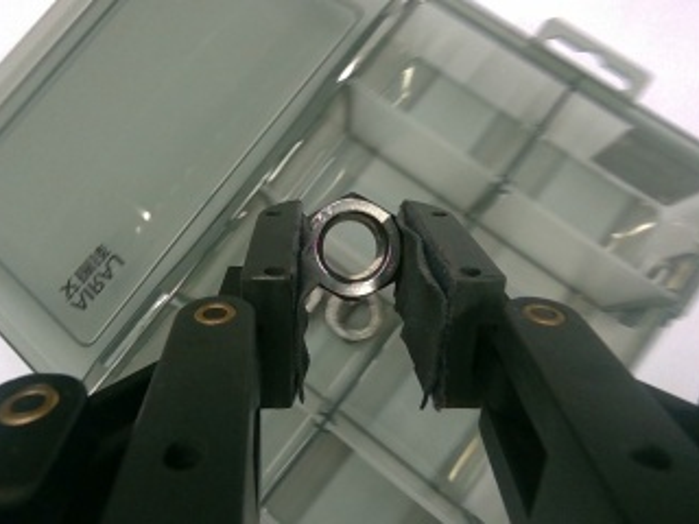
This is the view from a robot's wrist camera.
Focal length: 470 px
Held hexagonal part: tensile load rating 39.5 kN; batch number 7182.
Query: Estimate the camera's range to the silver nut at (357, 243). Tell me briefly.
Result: Roughly 7.7 inches.
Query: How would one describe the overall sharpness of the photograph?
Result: The image is somewhat soft and slightly blurred, with limited fine detail.
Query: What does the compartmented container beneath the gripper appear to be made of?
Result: Translucent plastic
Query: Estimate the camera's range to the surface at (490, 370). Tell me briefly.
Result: Approximately 3.2 inches.
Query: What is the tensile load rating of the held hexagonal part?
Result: The tensile load rating of the held hexagonal part is 39.5 kN.
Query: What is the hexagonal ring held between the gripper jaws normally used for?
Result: Fastening onto a bolt
